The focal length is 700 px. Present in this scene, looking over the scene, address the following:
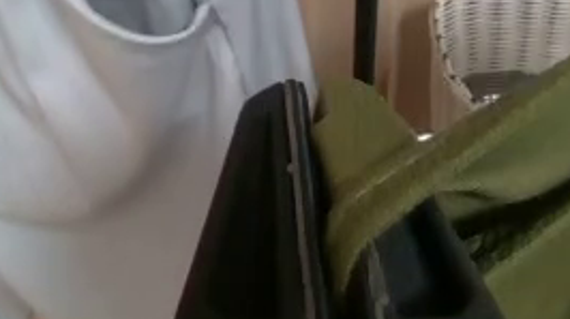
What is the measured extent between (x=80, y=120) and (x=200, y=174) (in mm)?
84

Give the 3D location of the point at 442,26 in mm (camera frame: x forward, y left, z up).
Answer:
(924, -206, 177)

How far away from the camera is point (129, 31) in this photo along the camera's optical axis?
0.327 m

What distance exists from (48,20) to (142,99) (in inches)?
2.35

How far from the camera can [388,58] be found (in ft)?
3.444

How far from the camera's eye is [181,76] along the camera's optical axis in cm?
34.5

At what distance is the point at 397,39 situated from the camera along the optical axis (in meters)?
1.031

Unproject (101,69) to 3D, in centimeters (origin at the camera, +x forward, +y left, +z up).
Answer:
(33.6, 8.9, 4.4)

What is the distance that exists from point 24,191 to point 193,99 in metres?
0.178

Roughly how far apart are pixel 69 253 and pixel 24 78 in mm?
218

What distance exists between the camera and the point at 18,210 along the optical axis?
0.502 metres

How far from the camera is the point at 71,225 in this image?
512mm

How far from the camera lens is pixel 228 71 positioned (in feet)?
1.163

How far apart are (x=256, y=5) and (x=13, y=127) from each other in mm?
182

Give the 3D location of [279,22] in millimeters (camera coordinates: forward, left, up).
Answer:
(353, 3, 70)

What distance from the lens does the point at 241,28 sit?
1.117ft

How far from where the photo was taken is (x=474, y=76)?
3.366 feet
